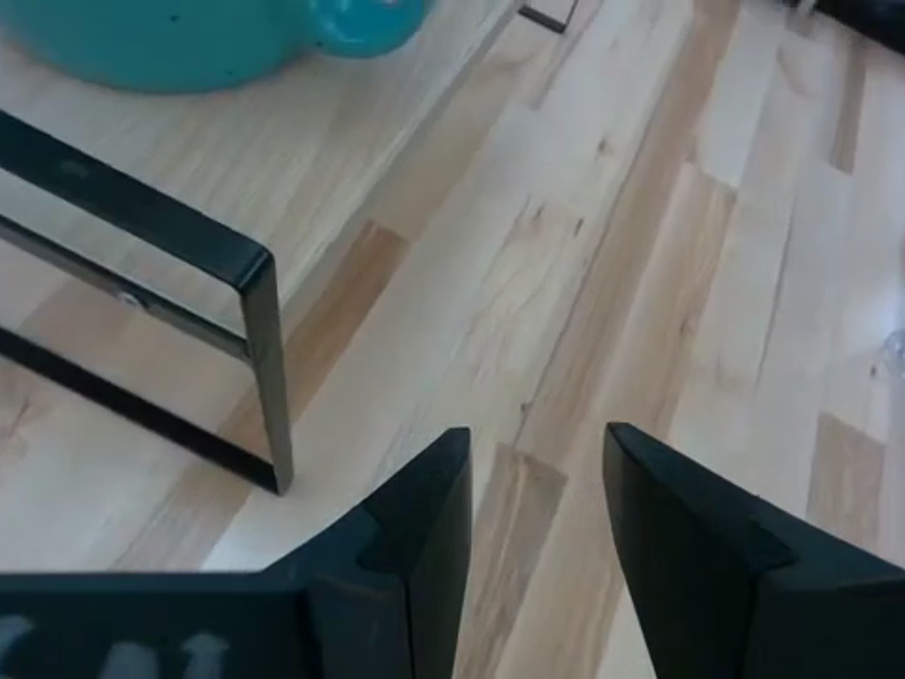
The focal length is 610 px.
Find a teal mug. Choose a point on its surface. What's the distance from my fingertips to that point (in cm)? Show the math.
Where the fingertips would meet: pixel (535, 453), depth ≈ 11.0 cm
Teal mug: pixel (157, 46), depth ≈ 15.8 cm
Forward = object depth − fingertip depth = 15.8 − 11.0 = 4.8 cm
Right of the fingertips ≈ -9.4 cm
Down from the fingertips ≈ -9.8 cm
Total distance = √(forward² + right² + down²) = √(4.8² + (-9.4)² + (-9.8)²) = 14.4 cm
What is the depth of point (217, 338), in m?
0.15
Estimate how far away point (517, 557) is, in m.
0.29
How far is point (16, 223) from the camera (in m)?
0.15
